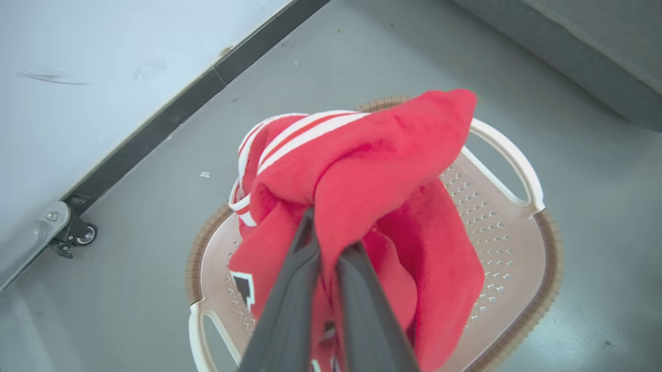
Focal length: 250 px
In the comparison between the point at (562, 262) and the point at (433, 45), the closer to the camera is the point at (562, 262).
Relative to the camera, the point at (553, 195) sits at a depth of thirty-six centimetres.
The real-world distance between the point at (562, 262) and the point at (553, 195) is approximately twenty-two centimetres.
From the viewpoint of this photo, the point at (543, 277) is twenty centimetres away.
